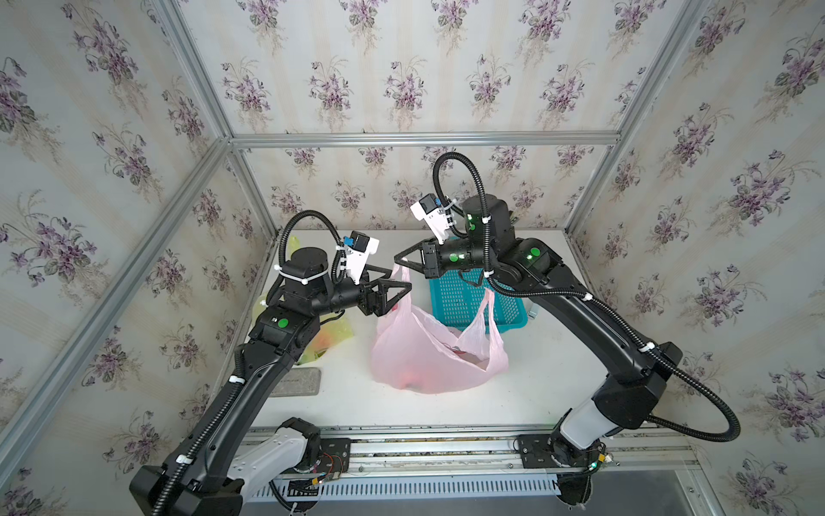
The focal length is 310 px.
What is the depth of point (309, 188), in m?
1.103
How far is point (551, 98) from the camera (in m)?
0.910
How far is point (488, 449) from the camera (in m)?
0.760
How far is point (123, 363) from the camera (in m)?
0.624
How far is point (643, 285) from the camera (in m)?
0.914
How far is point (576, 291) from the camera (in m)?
0.458
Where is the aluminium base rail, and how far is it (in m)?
(379, 453), 0.755 m
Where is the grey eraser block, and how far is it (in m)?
(304, 381), 0.820 m
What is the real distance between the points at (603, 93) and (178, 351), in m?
1.319
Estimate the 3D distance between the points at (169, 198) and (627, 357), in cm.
95.8
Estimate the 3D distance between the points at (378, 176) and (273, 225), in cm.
46.3
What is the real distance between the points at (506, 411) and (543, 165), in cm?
78.3
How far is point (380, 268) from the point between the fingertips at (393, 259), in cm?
5.1
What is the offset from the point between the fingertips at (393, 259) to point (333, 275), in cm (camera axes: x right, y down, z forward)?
-9.8, 2.8, -7.6
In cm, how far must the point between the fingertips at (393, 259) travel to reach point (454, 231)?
13.3
